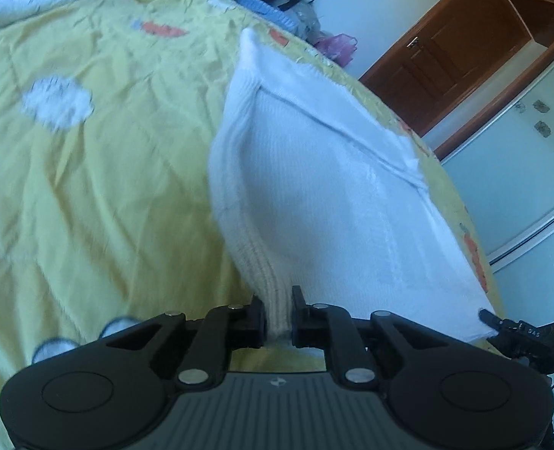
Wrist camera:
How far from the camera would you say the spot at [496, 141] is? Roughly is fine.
118 centimeters or so.
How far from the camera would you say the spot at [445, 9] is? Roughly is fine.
157 centimeters or so.
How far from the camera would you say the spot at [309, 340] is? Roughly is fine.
10 centimeters or so.
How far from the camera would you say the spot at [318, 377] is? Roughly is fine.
6 centimeters or so.
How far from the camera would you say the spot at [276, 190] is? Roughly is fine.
25 centimeters or so.
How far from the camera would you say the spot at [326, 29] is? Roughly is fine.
195 centimeters or so.
